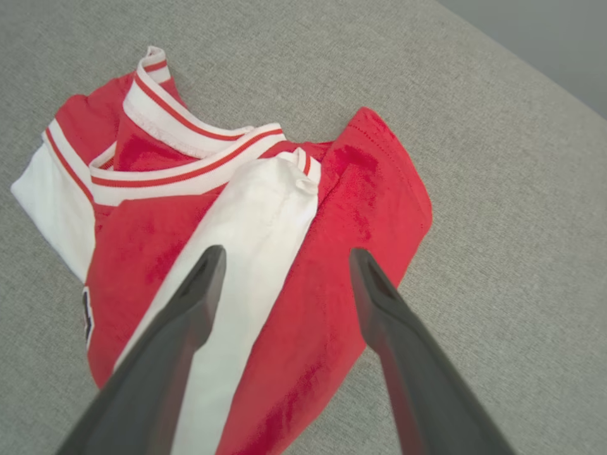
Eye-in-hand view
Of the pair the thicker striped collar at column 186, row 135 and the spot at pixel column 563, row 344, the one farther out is the spot at pixel column 563, row 344.
